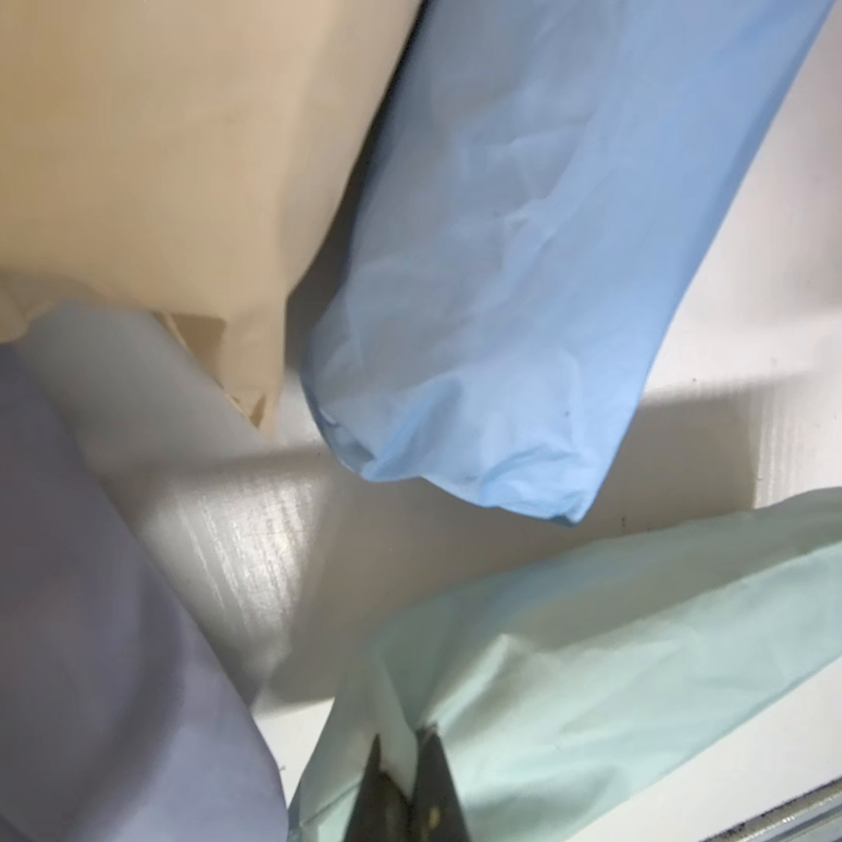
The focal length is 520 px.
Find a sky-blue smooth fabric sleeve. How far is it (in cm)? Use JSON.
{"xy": [577, 121], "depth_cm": 8.1}
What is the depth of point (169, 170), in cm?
6.4
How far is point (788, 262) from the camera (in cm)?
15.1
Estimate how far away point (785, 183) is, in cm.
14.3
